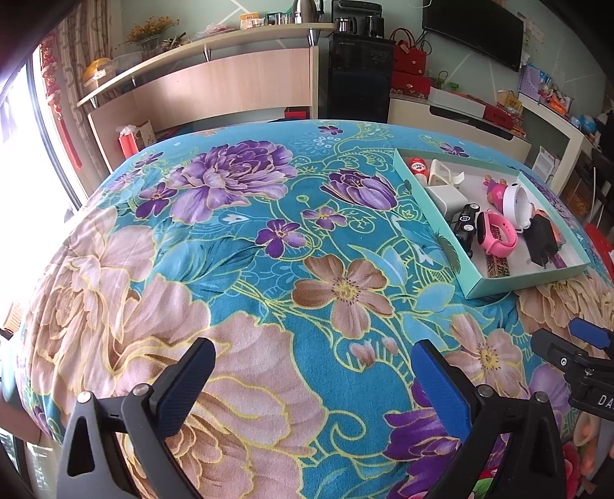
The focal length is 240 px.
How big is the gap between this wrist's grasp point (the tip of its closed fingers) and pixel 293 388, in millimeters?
41

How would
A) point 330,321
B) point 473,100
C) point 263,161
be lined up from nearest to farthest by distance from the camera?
1. point 330,321
2. point 263,161
3. point 473,100

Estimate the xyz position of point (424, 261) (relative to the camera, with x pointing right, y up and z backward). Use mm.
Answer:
(102, 8, -196)

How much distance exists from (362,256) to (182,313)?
15.8cm

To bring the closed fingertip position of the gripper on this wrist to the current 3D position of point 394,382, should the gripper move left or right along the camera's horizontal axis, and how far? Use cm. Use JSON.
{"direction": "right", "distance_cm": 5.4}

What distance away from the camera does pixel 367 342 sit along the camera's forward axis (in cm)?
15.2

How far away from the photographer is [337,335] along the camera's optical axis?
15.6 cm

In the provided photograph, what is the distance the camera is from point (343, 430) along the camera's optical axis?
11.7 centimetres

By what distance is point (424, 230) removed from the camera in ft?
0.734

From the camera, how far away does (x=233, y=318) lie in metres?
0.163

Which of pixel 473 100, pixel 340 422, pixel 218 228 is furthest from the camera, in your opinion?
pixel 473 100

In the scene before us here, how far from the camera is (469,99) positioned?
95.4cm

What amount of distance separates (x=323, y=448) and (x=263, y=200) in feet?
0.784

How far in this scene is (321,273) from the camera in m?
0.189

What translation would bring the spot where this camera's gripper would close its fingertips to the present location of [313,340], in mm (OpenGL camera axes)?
(2, -12, -24)

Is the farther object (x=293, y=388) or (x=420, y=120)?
(x=420, y=120)

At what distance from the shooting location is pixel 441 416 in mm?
69

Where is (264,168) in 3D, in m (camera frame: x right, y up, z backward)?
(-0.065, 0.141, -0.299)

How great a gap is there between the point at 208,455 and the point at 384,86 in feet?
4.777

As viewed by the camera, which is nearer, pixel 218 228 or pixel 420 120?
pixel 218 228

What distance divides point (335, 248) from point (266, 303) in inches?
3.08

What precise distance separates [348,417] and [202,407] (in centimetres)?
9.5

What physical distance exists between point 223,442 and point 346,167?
329 mm

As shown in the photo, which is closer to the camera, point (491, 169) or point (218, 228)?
point (218, 228)

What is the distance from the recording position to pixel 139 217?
242 mm

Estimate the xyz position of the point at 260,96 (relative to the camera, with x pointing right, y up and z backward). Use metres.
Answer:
(-0.307, 1.055, -1.118)

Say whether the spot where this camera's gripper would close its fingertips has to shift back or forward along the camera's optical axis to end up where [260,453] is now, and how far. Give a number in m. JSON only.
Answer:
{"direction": "back", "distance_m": 0.022}
